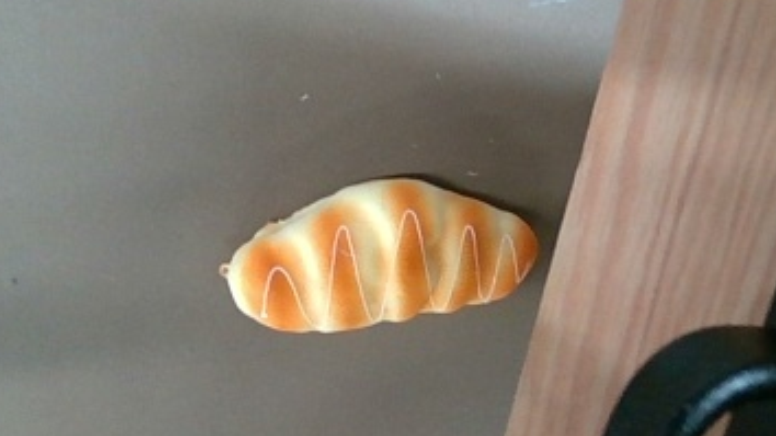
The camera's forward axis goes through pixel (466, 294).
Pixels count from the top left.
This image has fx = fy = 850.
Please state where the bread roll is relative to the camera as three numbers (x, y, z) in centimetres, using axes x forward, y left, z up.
(34.6, 3.4, 1.7)

